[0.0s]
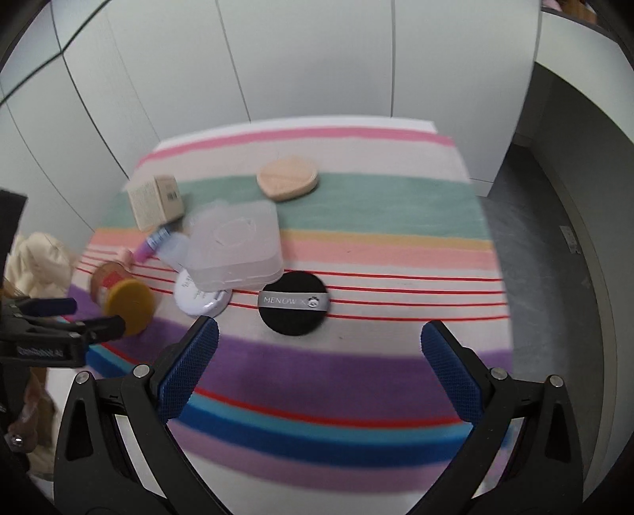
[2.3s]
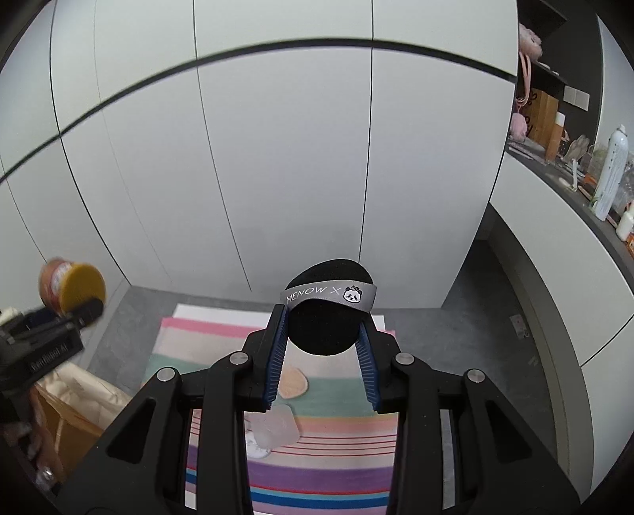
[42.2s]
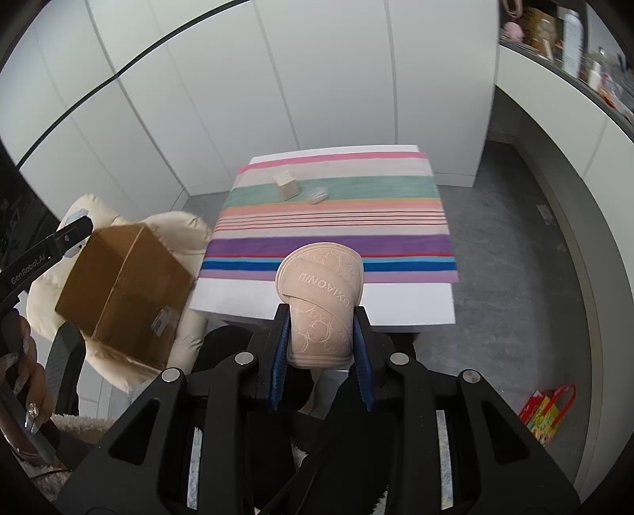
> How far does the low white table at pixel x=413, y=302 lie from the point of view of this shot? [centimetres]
approximately 40.4 cm
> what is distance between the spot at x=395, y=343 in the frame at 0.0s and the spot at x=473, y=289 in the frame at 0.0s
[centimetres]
approximately 8.5 cm
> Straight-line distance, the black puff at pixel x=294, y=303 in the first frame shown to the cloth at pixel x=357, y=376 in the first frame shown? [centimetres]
approximately 7.1 cm
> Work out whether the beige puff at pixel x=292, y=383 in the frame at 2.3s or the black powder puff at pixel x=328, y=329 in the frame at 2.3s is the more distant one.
the beige puff
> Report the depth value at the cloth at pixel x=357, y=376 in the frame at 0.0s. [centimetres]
approximately 15.5 cm
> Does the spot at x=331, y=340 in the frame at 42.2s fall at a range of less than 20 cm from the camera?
yes
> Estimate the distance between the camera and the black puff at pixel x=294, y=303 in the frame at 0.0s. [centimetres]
approximately 17.8 cm
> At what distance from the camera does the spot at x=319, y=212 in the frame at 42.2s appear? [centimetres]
approximately 56.6 cm
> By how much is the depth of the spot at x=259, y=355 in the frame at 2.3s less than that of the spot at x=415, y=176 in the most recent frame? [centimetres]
50.1 cm
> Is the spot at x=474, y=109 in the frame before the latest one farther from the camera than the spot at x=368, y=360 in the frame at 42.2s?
yes
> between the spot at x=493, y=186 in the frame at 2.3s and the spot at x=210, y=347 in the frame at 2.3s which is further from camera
the spot at x=493, y=186 in the frame at 2.3s
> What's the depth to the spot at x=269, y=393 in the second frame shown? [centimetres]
approximately 6.7 cm
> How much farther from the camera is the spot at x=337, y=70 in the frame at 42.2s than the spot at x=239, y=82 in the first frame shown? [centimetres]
15.7 cm
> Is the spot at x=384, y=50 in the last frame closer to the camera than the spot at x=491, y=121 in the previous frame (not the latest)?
no
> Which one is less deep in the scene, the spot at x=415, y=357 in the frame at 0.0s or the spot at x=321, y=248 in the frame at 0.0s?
the spot at x=415, y=357 in the frame at 0.0s
